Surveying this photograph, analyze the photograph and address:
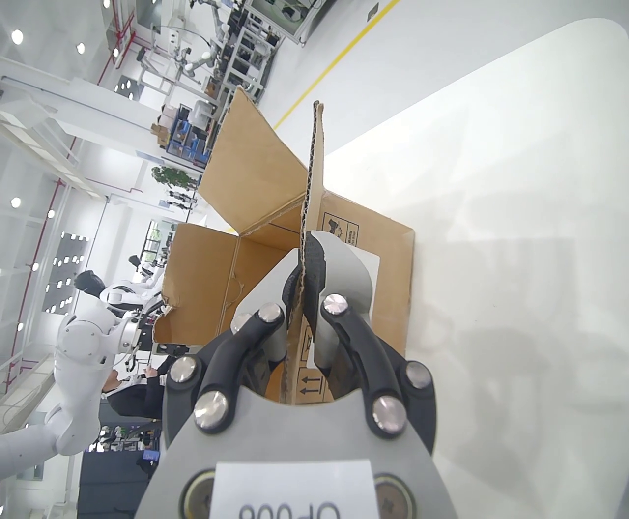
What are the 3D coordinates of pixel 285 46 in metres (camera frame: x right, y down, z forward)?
(-0.374, -3.524, 3.896)

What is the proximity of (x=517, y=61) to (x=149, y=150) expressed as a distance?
6.911m

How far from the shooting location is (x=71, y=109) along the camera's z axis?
4.677m

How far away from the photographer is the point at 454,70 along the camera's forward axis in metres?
1.028

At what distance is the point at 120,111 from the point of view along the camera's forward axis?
204.08 inches

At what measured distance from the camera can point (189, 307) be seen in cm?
43.2

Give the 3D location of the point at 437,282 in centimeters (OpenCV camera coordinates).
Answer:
(15.4, 3.8, 27.4)

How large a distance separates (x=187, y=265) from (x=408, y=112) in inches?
18.87

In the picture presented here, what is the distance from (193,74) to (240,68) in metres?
1.032

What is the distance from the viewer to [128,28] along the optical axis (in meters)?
5.449

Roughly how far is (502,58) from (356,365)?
1.349 feet

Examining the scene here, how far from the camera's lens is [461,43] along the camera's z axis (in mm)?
1021

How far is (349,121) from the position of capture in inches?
66.51

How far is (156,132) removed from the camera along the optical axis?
537.3 cm

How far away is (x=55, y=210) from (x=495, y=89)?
8.461 metres

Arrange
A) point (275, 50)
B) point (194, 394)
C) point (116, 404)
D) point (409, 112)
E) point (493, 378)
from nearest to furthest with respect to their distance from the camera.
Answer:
point (194, 394)
point (493, 378)
point (409, 112)
point (116, 404)
point (275, 50)

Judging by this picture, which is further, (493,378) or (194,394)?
(493,378)

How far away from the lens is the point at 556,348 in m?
0.174

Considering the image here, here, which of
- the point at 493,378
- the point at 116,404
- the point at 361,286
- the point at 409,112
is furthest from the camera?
the point at 116,404

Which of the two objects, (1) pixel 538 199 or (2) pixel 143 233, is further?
(2) pixel 143 233

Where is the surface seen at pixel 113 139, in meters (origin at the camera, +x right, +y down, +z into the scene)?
(-4.379, -2.519, 5.090)

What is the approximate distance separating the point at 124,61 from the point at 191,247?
8.338 metres
